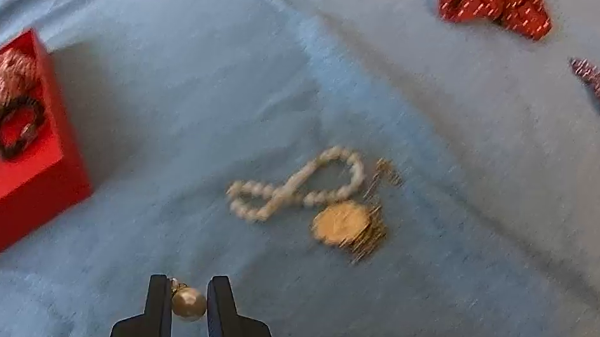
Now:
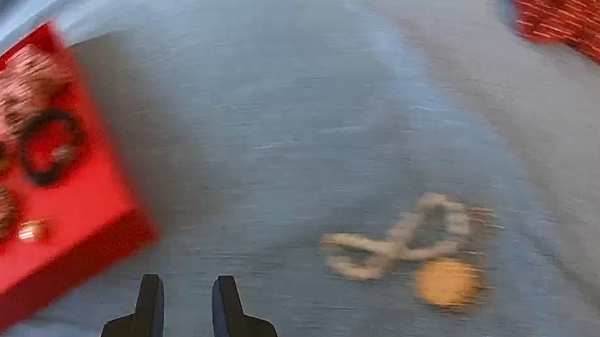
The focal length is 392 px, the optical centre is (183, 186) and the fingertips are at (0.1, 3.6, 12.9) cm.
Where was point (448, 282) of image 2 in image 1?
[344, 224]
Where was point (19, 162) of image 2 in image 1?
out of view
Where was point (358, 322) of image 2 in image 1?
[251, 259]
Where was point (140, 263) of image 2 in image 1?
[72, 216]
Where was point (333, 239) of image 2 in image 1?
[235, 189]
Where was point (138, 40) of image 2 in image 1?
[104, 45]
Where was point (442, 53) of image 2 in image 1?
[362, 38]
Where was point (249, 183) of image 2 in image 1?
[172, 149]
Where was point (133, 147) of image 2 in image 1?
[83, 127]
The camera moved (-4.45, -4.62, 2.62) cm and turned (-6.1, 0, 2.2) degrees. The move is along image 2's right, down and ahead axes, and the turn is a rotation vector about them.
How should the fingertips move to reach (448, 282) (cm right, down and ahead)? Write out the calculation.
Match in image 1: (344, 224)
Lens distortion: too large to triangulate
Depth ≈ 14.1 cm
Right of the camera ≈ 11.7 cm
Down from the camera ≈ 4.3 cm
Offset = (right, down, depth) − fingertips = (11.7, 4.3, 14.1) − (0.1, 3.6, 12.9) = (11.6, 0.7, 1.2) cm
Would the fingertips close on that exact spot? no
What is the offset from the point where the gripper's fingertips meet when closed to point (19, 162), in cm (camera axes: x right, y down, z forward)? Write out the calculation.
Match in image 1: out of view, so can't triangulate
Depth ≈ 26.9 cm
Right of the camera ≈ -12.1 cm
Down from the camera ≈ -1.8 cm
Offset = (right, down, depth) − fingertips = (-12.1, -1.8, 26.9) − (0.1, 3.6, 12.9) = (-12.2, -5.4, 14.0) cm
Would the fingertips close on that exact spot? no
